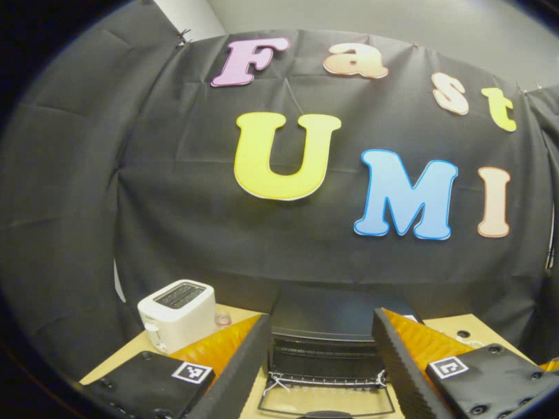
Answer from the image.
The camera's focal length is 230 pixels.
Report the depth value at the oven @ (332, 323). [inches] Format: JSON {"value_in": 15}
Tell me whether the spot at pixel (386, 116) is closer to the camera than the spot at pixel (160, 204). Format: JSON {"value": true}
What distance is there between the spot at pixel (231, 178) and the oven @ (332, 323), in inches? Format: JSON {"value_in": 22}
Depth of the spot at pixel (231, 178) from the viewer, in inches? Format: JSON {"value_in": 28}
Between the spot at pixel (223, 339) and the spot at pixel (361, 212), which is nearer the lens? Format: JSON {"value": "spot at pixel (223, 339)"}
